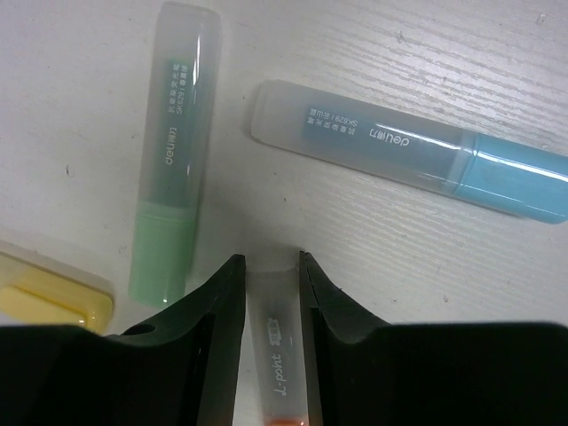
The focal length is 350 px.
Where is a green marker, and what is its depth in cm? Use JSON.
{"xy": [188, 31], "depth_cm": 12.7}
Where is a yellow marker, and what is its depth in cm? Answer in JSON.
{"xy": [36, 296], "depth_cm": 15.4}
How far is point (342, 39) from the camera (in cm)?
12.8
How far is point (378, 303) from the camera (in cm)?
15.4
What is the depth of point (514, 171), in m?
0.118
